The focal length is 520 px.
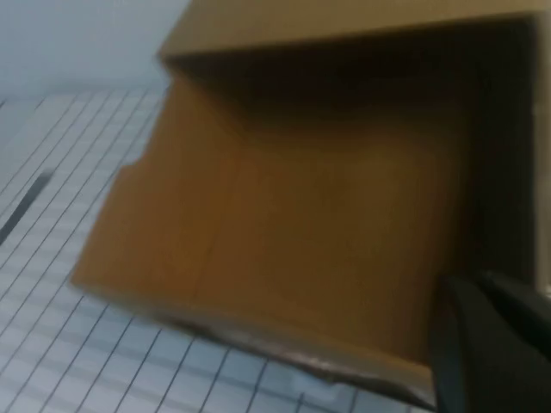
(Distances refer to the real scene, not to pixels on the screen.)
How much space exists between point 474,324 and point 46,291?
2.417ft

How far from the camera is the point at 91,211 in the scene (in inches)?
32.37

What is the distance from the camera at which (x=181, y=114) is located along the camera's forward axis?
0.455 m

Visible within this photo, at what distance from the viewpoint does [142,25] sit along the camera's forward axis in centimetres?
90.3

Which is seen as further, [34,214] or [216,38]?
[34,214]

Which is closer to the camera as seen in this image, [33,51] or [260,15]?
[260,15]

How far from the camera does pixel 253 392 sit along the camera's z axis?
1.692 ft

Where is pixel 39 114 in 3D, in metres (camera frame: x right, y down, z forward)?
(-0.494, -0.213, 1.130)

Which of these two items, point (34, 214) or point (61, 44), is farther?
point (61, 44)

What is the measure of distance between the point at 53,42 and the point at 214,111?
67.4 cm

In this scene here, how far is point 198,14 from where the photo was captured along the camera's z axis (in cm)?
45.9

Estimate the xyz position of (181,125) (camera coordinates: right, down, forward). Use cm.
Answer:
(-7.6, -7.7, 45.6)

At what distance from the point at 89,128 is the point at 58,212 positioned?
8.75 inches

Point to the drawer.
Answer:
[327,216]

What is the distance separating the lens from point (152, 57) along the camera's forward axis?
95.9 cm

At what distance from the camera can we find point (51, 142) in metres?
1.023

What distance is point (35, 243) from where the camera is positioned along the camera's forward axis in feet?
2.679
